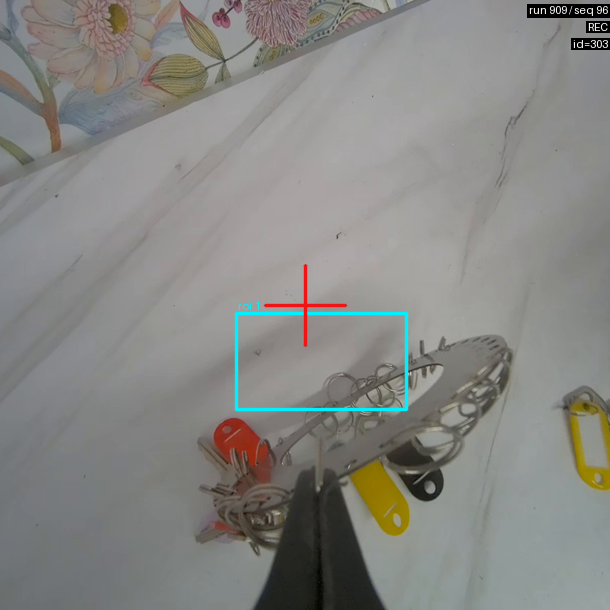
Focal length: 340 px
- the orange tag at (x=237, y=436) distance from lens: 224mm
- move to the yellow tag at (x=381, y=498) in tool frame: right 39mm, down 98mm, forward 65mm
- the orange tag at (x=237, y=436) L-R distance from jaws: left 50mm
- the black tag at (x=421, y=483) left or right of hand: right
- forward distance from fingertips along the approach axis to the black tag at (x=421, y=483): 76mm
